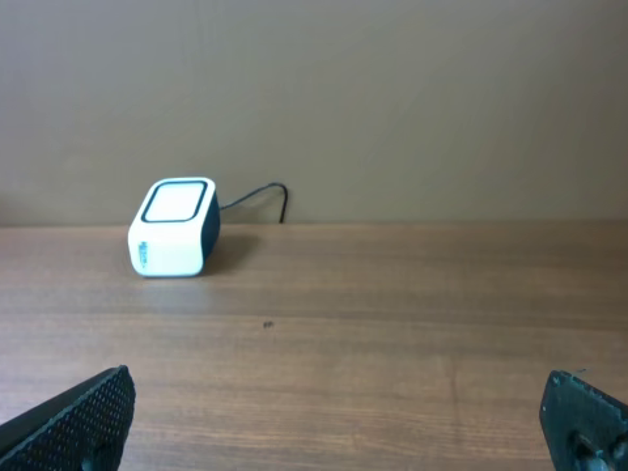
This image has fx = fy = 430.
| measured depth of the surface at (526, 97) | 20.8 inches. |
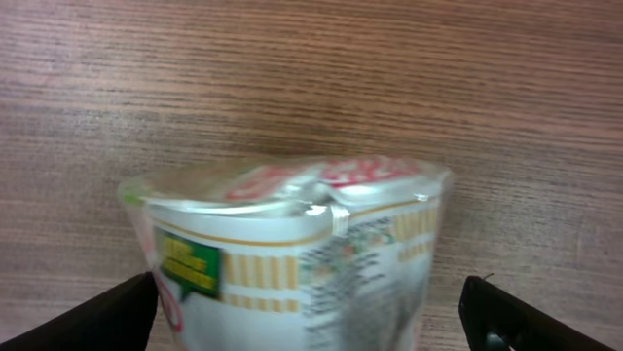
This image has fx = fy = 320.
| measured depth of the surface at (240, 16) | 5.8 inches. |
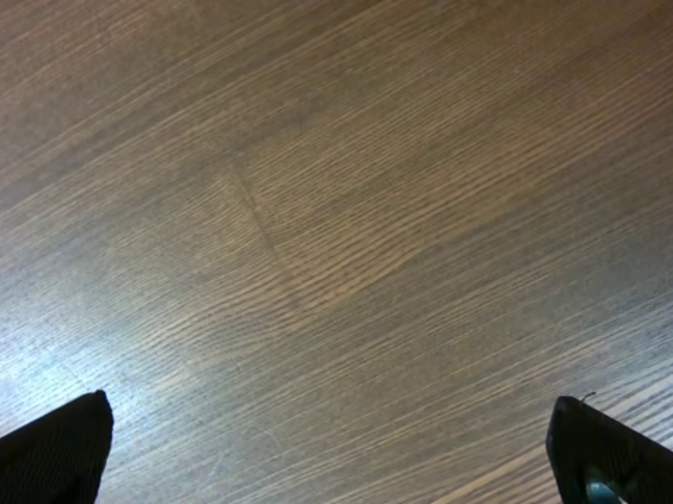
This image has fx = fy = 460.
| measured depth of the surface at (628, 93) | 9.9 inches. |
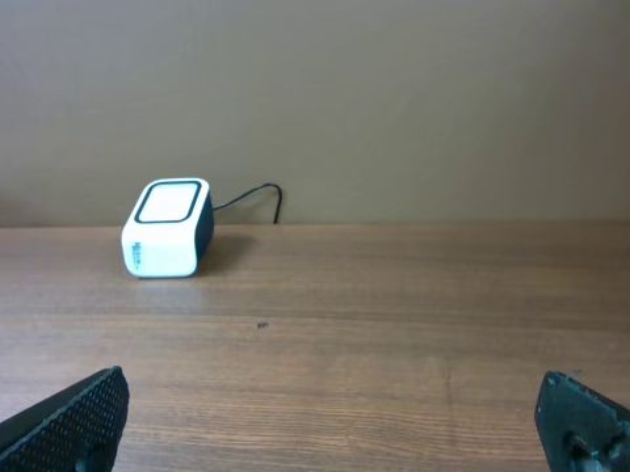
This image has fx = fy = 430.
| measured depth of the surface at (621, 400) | 12.2 inches. |
